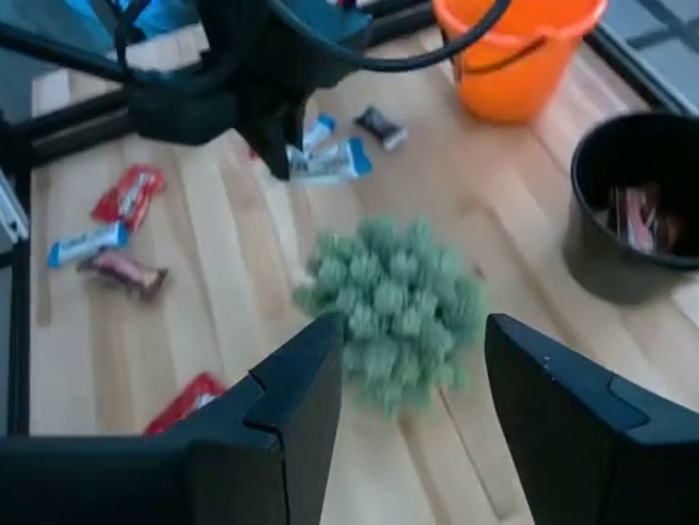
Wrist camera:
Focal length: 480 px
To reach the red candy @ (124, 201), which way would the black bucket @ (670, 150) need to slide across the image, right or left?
Left

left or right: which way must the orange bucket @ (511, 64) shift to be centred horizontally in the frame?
Left

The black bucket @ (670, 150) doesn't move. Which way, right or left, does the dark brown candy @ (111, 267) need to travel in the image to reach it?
Right

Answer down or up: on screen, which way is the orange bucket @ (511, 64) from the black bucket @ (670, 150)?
Up

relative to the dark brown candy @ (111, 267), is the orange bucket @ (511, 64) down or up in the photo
Up

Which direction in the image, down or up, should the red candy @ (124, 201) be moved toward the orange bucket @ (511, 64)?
Up

